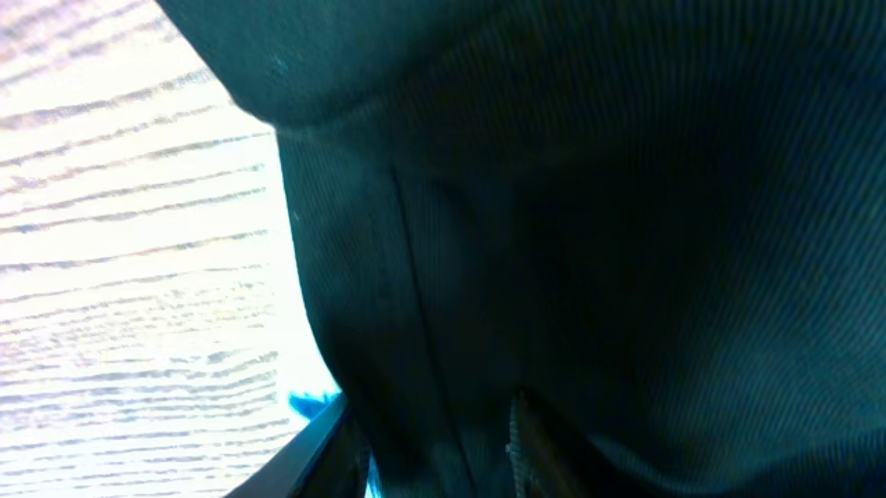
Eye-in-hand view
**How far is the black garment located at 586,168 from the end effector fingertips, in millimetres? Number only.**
59

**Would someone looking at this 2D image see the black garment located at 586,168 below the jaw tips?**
no

